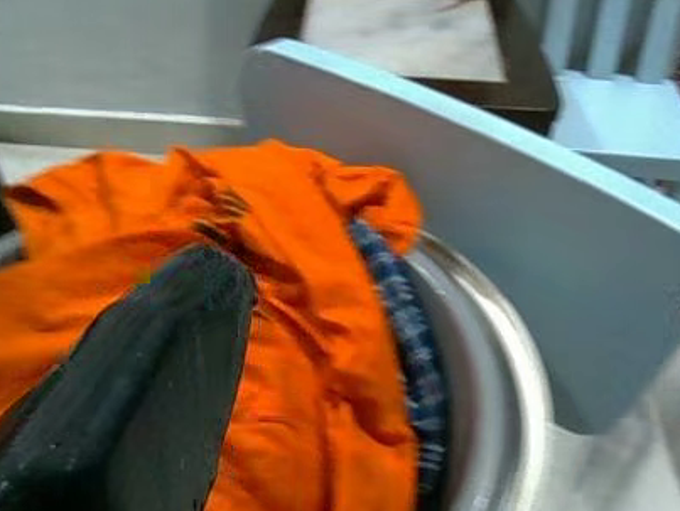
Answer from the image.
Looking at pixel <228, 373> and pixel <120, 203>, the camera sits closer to pixel <228, 373>.
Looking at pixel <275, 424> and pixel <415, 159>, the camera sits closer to pixel <275, 424>.
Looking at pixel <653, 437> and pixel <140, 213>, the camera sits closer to pixel <140, 213>.
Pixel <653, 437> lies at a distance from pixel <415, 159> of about 74.9 cm.
